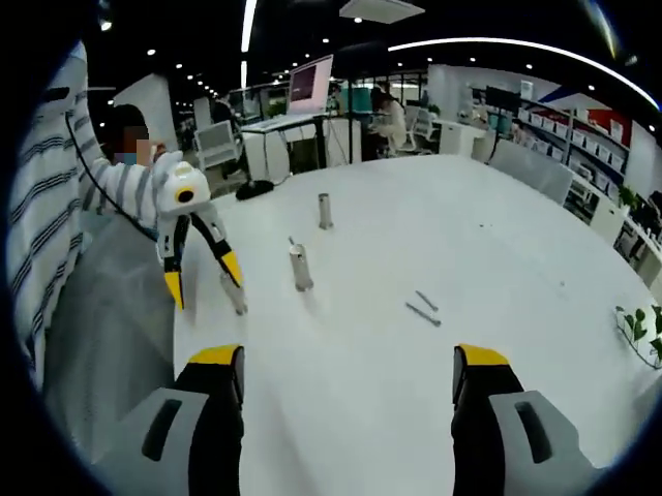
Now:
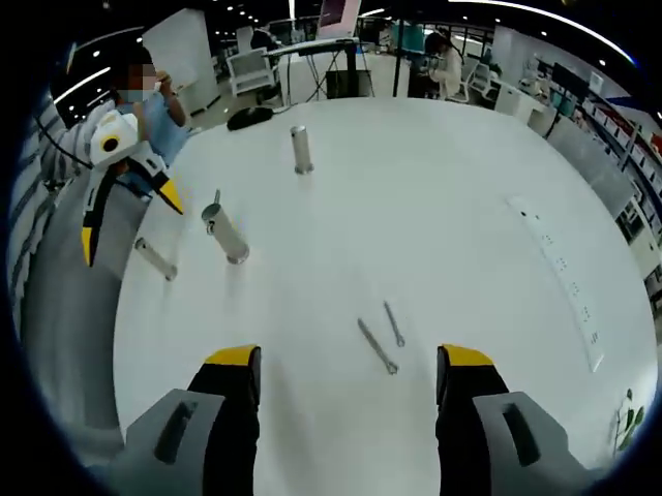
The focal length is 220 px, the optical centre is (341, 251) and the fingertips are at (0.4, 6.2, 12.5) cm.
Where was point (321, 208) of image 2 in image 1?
[350, 249]
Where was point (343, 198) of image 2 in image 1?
[363, 241]
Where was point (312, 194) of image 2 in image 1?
[340, 243]
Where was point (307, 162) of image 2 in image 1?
[329, 220]
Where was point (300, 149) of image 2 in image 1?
[325, 210]
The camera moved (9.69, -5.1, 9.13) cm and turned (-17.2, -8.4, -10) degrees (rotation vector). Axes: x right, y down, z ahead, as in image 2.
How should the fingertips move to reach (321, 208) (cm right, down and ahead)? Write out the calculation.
In image 1: (350, 249)
Lens distortion: small
With the camera's turn undone = (350, 249) rotated by (17.2, 8.4, 10) degrees = (390, 185)
Disparity in x = 390 - 321 = 69 px
Pixels from centre = 390 - 341 = 49 px
Depth = (focal length * move right - pixels from centre * move ahead) / disparity = (220 * 9.69 - 49 * 9.13) / 69 = (2131.8 - 447.37) / 69 = 1684.43 / 69 = 24.4 cm
Right of the camera: about -2.3 cm
Down from the camera: about -4.9 cm
Offset = (right, down, depth) - fingertips = (-2.3, -4.9, 24.4) - (0.4, 6.2, 12.5) = (-2.7, -11.1, 11.9) cm
Between the fingers? no
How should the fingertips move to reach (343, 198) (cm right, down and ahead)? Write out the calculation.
In image 1: (363, 241)
Lens distortion: small
With the camera's turn undone = (363, 241) rotated by (17.2, 8.4, 10) degrees = (406, 178)
Disparity in x = 406 - 343 = 63 px
Pixels from centre = 406 - 341 = 65 px
Depth = (focal length * move right - pixels from centre * move ahead) / disparity = (220 * 9.69 - 65 * 9.13) / 63 = (2131.8 - 593.45) / 63 = 1538.35 / 63 = 24.4 cm
Right of the camera = (x - centre x) * depth / focal length = (343 - 341) * 24.4 / 220 = 0.2 cm
Down from the camera = (y - centre y) * depth / focal length = (198 - 251) * 24.4 / 220 = -5.9 cm
Offset = (right, down, depth) - fingertips = (0.2, -5.9, 24.4) - (0.4, 6.2, 12.5) = (-0.2, -12.1, 11.9) cm
Between the fingers? no
